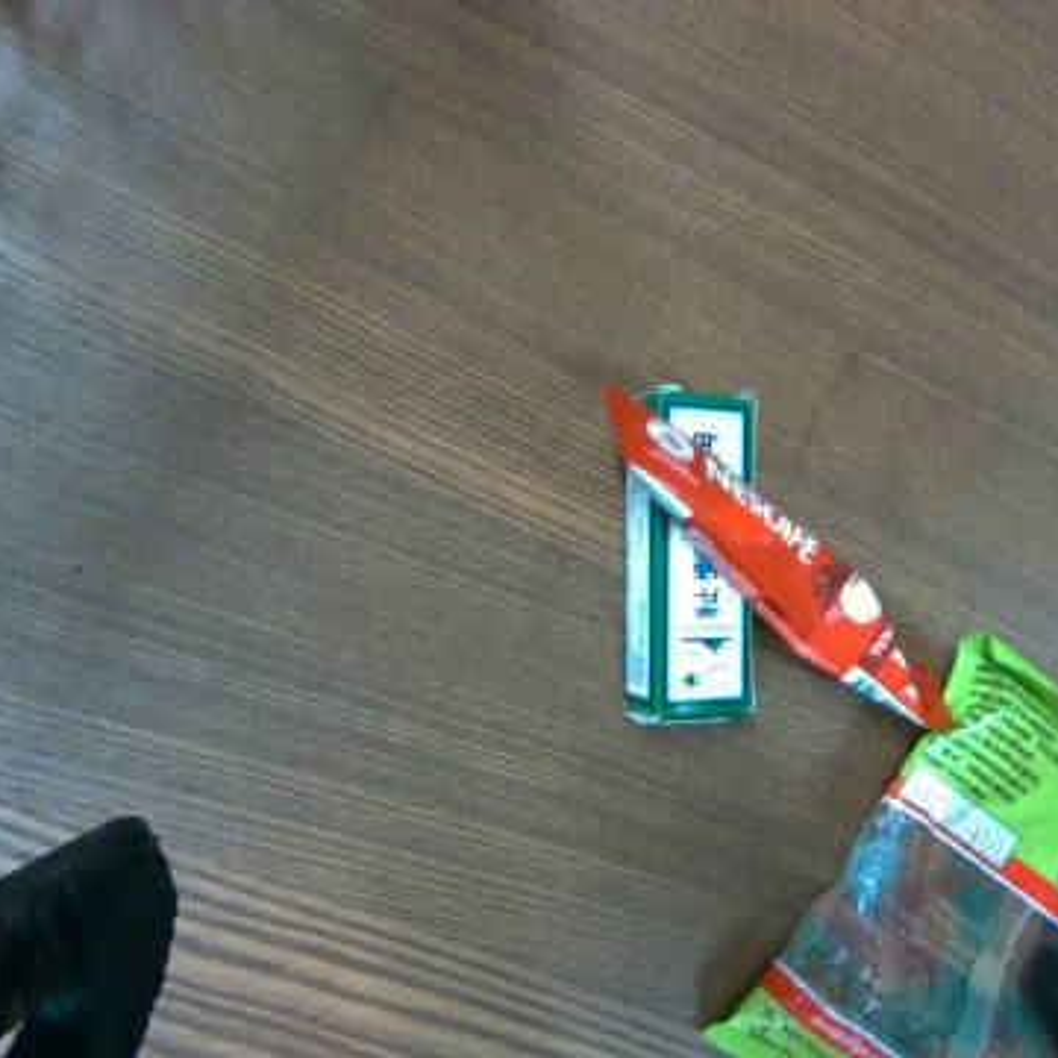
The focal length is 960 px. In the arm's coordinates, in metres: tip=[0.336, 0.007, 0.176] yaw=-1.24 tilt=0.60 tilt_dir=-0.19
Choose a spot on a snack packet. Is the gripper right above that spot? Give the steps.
Snack packet: at (800, 586)
Spot straight below the gripper: (430, 682)
Error right in the image ≈ 0.104 m
Error up in the image ≈ 0.029 m
Image right, in the arm's axes = (cos(yaw), sin(yaw)) = (cos(-1.24), sin(-1.24)) = (0.325, -0.946)
Image up, in the arm's axes = (-sin(yaw), cos(yaw)) = (0.946, 0.325)
Move = error right × image right + error up × image up = 0.104 × (0.325, -0.946) + 0.029 × (0.946, 0.325) = (0.061, -0.089) m
New position = tip + move = (0.336, 0.007) + (0.061, -0.089) = (0.397, -0.082) m
Distance to move = √(0.061² + (-0.089)²) = 0.108 m
Lined up (within 0.02 m)? 0.108 ≥ 0.02, so no
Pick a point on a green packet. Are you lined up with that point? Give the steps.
Green packet: at (1021, 794)
Spot straight below the gripper: (430, 682)
Error right in the image ≈ 0.189 m
Error up in the image ≈ -0.040 m
Image right, in the arm's axes = (cos(yaw), sin(yaw)) = (cos(-1.24), sin(-1.24)) = (0.325, -0.946)
Image up, in the arm's axes = (-sin(yaw), cos(yaw)) = (0.946, 0.325)
Move = error right × image right + error up × image up = 0.189 × (0.325, -0.946) + (-0.040) × (0.946, 0.325) = (0.024, -0.192) m
New position = tip + move = (0.336, 0.007) + (0.024, -0.192) = (0.360, -0.185) m
Distance to move = √(0.024² + (-0.192)²) = 0.193 m
Lined up (within 0.02 m)? 0.193 ≥ 0.02, so no
